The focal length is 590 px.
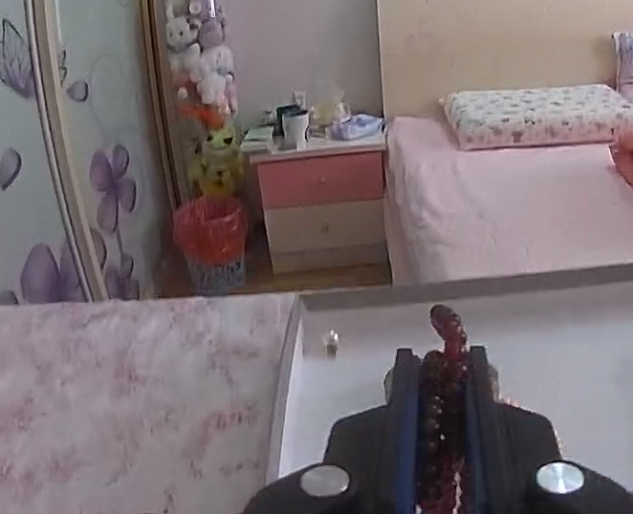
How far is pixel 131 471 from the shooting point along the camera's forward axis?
0.313m

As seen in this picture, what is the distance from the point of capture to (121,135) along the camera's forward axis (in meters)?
1.902

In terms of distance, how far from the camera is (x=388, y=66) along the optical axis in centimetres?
209.8

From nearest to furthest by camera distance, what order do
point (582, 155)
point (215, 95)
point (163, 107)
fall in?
point (582, 155) → point (215, 95) → point (163, 107)

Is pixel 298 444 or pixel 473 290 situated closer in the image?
pixel 298 444

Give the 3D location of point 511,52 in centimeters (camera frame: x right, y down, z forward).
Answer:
(72.0, -78.2, 204.8)

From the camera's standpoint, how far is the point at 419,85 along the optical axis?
2.118 metres

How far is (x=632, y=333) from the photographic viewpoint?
1.173 ft

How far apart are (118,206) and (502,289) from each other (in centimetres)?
165.8

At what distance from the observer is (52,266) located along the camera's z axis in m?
1.439

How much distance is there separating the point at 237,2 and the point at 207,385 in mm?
2034

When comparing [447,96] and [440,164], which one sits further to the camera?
[447,96]

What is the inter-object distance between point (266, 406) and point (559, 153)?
157.7 cm

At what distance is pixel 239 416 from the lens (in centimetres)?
35.0

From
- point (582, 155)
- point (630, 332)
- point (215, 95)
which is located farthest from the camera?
point (215, 95)

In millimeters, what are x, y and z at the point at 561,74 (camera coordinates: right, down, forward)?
(934, -715, 2060)

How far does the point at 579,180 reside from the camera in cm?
146.8

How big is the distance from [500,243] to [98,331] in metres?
0.947

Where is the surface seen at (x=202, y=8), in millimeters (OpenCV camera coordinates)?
(-434, -860, 1926)

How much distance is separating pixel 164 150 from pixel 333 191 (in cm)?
75.7

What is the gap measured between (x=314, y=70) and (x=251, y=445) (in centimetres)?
204.8

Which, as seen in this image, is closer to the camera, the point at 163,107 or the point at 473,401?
the point at 473,401

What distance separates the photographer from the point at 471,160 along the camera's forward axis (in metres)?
1.699
